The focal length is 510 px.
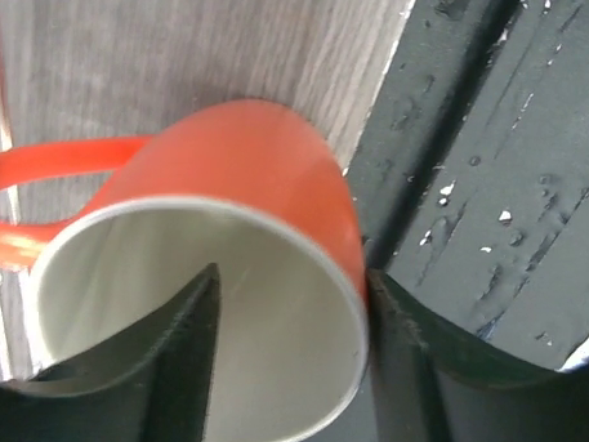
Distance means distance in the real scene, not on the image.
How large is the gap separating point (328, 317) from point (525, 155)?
0.11 metres

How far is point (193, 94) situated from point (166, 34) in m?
0.02

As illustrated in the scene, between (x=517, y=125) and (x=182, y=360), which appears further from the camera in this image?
(x=517, y=125)

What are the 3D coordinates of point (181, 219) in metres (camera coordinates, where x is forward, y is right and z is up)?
(0.190, -0.042, 0.001)

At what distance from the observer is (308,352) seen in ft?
0.50

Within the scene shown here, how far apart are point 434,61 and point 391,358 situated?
0.12 m

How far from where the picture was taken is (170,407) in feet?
0.29

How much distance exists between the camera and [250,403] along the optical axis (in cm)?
14.8

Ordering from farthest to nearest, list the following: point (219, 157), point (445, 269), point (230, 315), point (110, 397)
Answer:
1. point (445, 269)
2. point (230, 315)
3. point (219, 157)
4. point (110, 397)

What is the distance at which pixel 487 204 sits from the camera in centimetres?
20.9

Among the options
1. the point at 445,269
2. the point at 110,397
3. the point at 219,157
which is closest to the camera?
the point at 110,397

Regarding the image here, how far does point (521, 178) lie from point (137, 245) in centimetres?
14.9

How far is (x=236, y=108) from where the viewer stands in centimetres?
16.6

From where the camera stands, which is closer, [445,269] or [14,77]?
[14,77]

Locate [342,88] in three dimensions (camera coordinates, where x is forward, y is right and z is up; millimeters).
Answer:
(189, 18, 50)

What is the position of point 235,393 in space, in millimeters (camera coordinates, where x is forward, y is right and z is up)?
(151, -17, -51)

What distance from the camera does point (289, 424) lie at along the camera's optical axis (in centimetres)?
13.9

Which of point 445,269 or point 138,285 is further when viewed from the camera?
point 445,269

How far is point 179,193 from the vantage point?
0.338ft

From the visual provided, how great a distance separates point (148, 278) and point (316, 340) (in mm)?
60

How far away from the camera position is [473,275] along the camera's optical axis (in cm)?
22.7

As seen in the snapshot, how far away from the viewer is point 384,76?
0.19m

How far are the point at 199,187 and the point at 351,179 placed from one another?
0.12 metres
